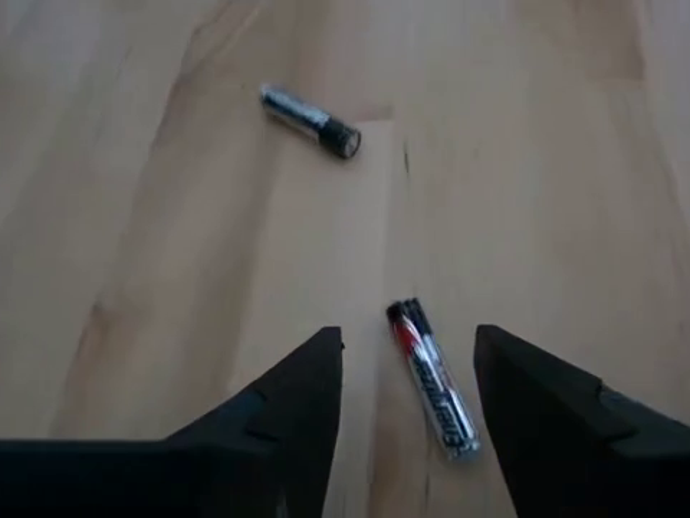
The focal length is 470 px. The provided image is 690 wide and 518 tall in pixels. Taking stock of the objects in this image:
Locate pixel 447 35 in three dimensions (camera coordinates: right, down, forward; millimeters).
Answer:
(44, -94, 196)

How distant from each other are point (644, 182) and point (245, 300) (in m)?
0.136

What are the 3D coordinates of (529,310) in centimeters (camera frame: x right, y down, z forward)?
(5.4, 1.5, 13.4)

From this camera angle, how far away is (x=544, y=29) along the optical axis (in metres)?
0.192

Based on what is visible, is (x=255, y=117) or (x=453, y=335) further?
(x=255, y=117)

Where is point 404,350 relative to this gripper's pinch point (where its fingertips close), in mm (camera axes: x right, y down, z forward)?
(3, 6, 20)

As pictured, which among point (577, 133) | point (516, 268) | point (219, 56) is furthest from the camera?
point (219, 56)

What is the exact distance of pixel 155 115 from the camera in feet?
0.626

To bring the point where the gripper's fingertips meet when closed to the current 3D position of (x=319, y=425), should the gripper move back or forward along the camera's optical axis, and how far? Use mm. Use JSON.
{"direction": "back", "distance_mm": 28}

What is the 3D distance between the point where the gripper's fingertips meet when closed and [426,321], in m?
0.026

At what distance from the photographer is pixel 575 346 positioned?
0.128 m

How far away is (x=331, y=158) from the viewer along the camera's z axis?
0.170 meters

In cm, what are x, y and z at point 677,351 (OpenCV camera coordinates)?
(9.1, 2.5, 12.4)

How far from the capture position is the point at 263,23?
0.213 m

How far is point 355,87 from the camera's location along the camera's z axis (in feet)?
0.611

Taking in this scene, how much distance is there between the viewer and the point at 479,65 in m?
0.185

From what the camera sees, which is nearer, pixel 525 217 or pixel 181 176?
pixel 525 217

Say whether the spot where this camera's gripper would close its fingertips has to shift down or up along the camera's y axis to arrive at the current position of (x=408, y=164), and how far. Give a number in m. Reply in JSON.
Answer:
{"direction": "up", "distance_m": 0.053}

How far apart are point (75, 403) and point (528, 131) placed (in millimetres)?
171

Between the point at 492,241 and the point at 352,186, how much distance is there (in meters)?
0.051

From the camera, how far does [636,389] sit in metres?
0.120

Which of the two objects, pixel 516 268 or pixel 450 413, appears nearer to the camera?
pixel 450 413

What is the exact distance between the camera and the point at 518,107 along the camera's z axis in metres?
0.172

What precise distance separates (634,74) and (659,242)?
7.5 cm

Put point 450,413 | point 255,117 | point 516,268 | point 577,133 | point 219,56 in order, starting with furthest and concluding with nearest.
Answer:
point 219,56, point 255,117, point 577,133, point 516,268, point 450,413

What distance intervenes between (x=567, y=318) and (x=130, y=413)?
127mm

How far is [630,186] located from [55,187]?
205 millimetres
